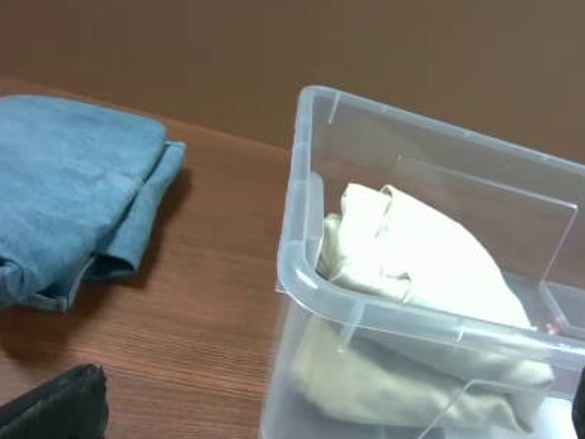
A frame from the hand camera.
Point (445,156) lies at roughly 42 centimeters from the camera.
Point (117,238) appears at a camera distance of 35 centimeters.
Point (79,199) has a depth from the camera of 35 centimeters.
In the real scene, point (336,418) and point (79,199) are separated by 23 centimeters, point to point.
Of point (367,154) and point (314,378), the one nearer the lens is point (314,378).
